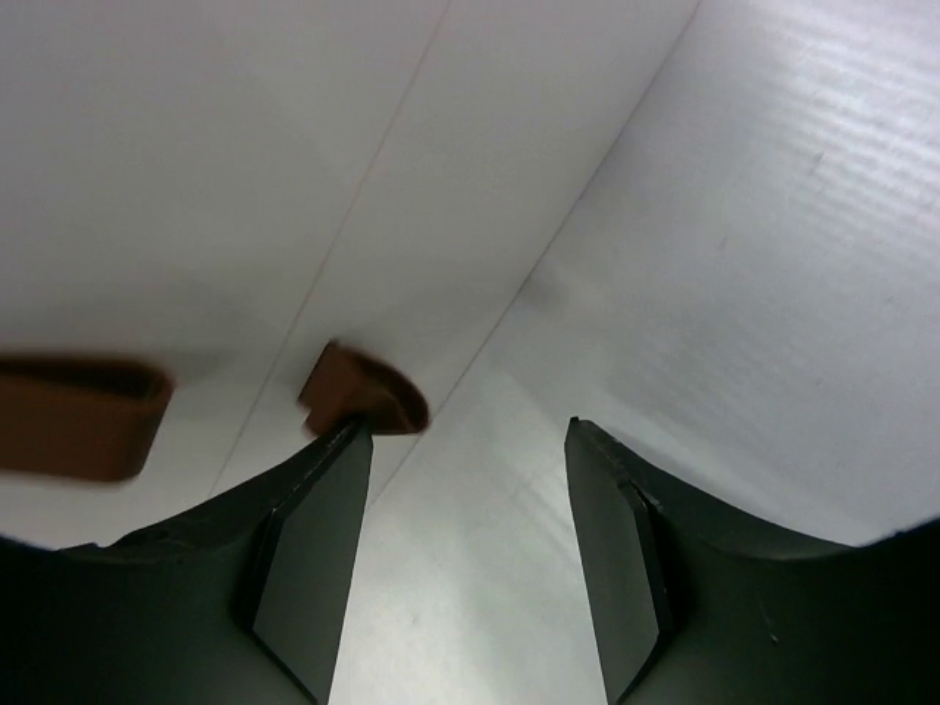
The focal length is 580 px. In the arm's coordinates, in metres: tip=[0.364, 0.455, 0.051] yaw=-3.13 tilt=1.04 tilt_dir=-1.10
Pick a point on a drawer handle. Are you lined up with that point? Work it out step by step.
Drawer handle: at (360, 394)
Going straight down, the gripper lands at: (538, 420)
Gap right in the image ~ -0.010 m
Gap up in the image ~ 0.010 m
Image right, in the arm's axes = (cos(yaw), sin(yaw)) = (cos(-3.13), sin(-3.13)) = (-1.000, -0.012)
Image up, in the arm's axes = (-sin(yaw), cos(yaw)) = (0.012, -1.000)
Move = gap right * image right + gap up * image up = -0.010 * (-1.000, -0.012) + 0.010 * (0.012, -1.000) = (0.010, -0.010) m
New position = tip + move = (0.364, 0.455) + (0.010, -0.010) = (0.374, 0.445) m
Length of the move = sqrt(0.010**2 + (-0.010)**2) = 0.014 m
Lined up (within 0.02 m)? 0.014 < 0.02, so yes
